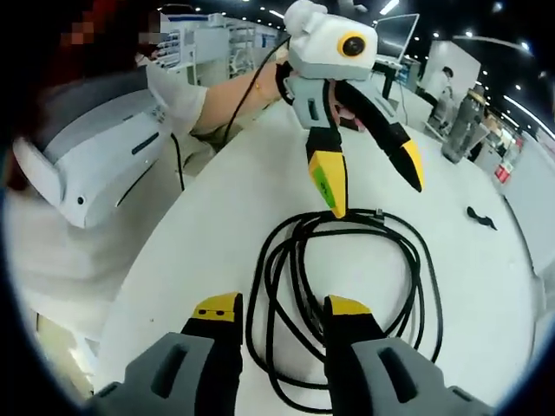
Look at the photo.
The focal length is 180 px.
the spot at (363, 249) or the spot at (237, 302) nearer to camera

the spot at (237, 302)

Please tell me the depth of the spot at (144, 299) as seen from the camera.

10.4 centimeters

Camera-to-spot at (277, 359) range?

9.3 centimeters

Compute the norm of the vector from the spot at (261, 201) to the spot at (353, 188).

11.1 centimeters

